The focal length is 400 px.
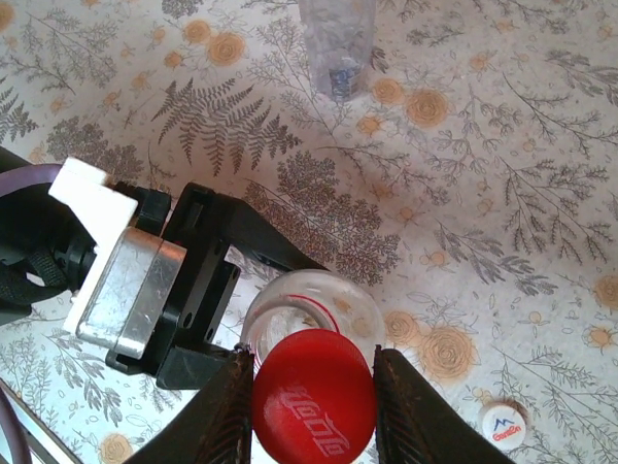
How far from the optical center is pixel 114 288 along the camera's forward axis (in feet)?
0.48

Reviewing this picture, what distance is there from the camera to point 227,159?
389 millimetres

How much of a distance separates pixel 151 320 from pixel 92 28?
0.44 m

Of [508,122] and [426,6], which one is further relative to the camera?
[426,6]

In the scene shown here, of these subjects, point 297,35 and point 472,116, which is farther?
point 297,35

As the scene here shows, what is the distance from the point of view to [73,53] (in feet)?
1.45

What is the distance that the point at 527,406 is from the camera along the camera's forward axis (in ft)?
1.02

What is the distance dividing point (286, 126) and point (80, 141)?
8.60 inches

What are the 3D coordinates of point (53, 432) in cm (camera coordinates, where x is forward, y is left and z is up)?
(34.8, 22.8, -17.8)

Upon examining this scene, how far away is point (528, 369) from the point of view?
31.6 centimetres

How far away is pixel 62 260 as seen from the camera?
0.680 feet

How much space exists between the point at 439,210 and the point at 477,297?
8.0cm

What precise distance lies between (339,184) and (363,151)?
0.04m

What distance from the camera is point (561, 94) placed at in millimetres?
365

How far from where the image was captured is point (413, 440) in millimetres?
60

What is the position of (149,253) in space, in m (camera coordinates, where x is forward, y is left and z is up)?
(0.150, 0.060, -0.008)

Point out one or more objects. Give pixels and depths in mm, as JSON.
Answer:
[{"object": "bluish bottle", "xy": [336, 37], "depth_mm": 303}, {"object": "red cap", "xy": [313, 404], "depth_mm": 87}, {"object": "red-and-white label", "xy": [505, 427], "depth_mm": 298}]
